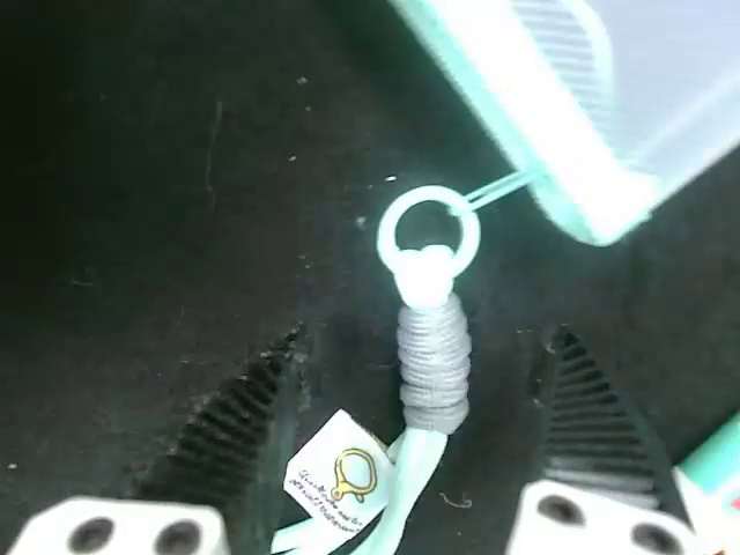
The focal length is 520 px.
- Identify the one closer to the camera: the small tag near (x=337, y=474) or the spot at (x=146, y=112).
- the spot at (x=146, y=112)
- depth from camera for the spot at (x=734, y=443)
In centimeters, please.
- 13.6 cm
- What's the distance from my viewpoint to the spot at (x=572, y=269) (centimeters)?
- 13.3 cm
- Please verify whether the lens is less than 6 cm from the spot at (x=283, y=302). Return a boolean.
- false
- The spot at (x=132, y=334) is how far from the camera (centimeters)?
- 13.5 cm
